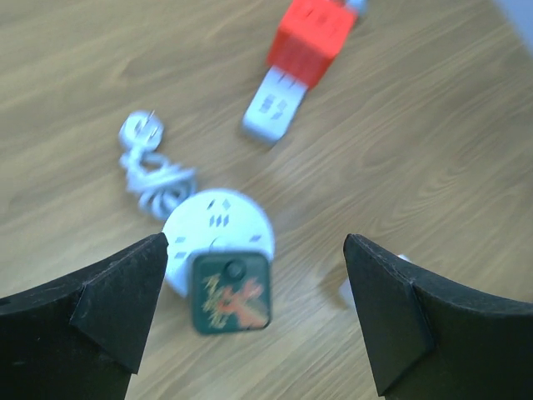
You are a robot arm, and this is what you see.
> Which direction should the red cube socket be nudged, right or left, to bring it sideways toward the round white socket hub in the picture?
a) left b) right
a
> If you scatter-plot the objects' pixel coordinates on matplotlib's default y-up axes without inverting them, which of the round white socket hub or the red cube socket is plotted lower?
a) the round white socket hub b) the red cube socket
b
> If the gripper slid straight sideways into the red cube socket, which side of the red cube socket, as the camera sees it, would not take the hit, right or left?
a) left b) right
b
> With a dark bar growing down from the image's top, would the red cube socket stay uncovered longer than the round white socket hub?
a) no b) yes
a
